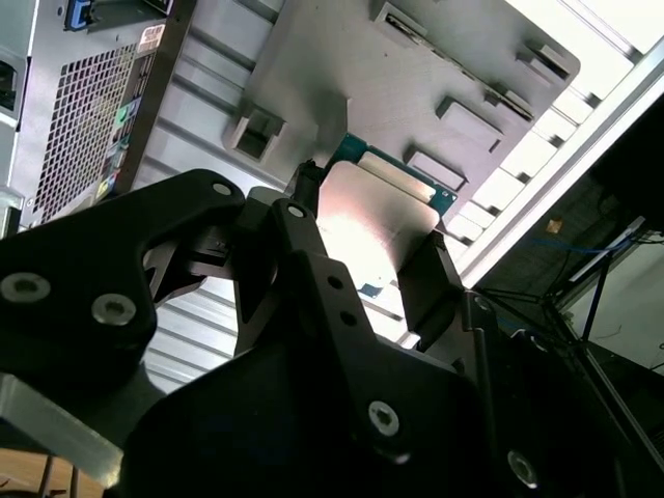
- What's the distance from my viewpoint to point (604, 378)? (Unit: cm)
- 109.9cm
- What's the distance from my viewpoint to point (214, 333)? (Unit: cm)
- 48.1cm
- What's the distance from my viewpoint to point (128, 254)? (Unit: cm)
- 7.6cm
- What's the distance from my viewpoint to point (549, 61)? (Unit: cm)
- 29.6cm
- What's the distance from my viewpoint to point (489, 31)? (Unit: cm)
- 30.1cm
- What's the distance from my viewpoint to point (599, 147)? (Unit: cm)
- 35.5cm
